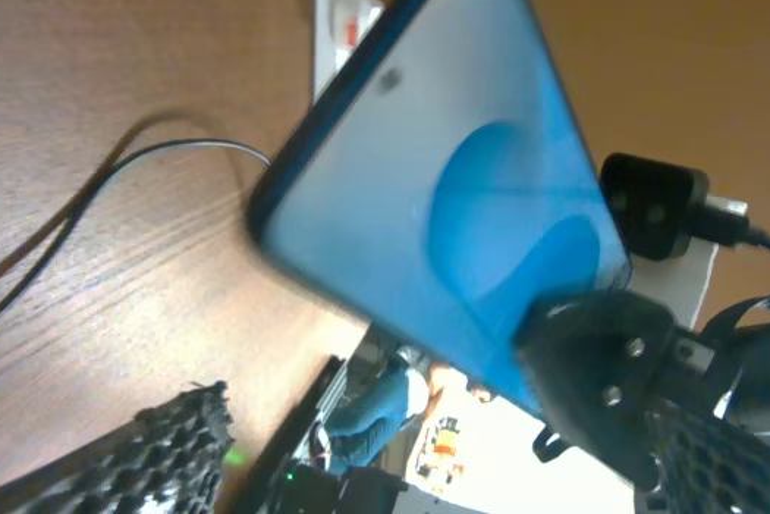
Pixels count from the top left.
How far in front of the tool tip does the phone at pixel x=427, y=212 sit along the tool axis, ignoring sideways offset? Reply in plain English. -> Approximately 1 in.
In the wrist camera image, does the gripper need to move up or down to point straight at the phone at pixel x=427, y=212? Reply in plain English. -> Needs to go up.
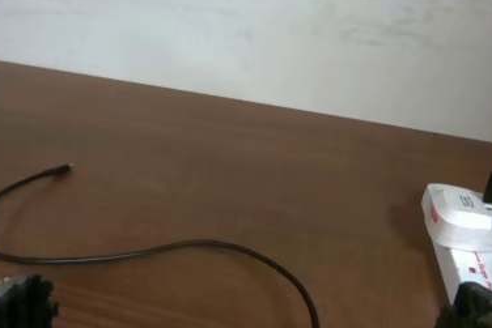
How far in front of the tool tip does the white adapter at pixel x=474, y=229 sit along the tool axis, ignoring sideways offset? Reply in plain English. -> Approximately 8 in.
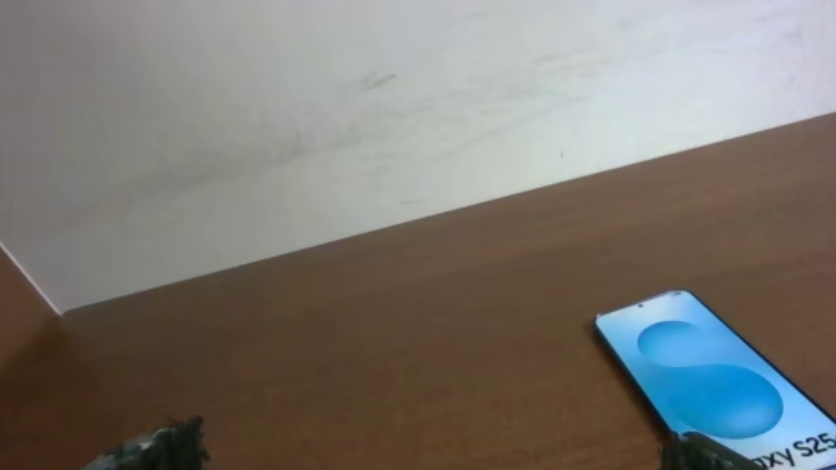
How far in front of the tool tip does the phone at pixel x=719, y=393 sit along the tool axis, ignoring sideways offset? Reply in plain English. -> Approximately 6 in.
